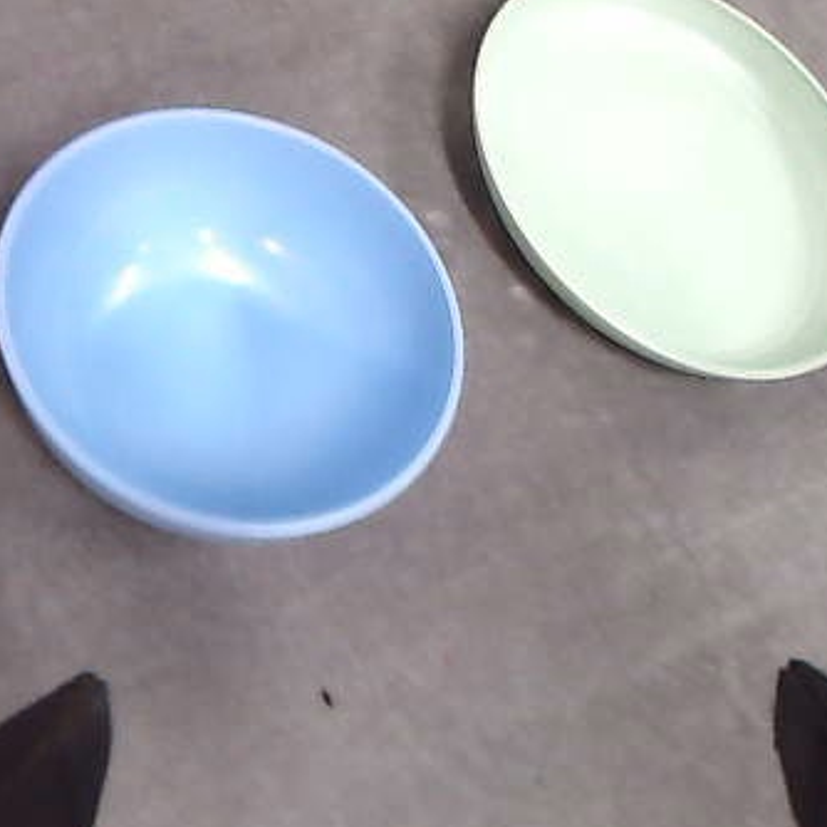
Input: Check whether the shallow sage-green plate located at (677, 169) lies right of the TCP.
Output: yes
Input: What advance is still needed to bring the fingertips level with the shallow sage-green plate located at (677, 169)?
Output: 40.1 cm
